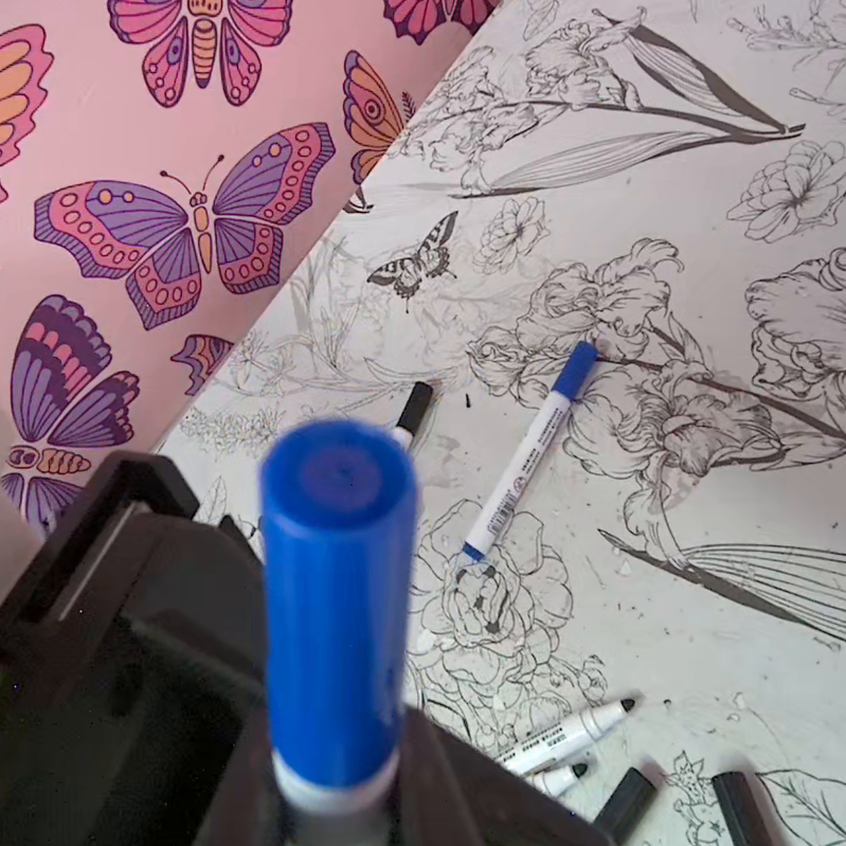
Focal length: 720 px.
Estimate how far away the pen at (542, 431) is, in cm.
40.4
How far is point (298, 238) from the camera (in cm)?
76.4
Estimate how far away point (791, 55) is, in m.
0.44
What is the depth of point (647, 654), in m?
0.34
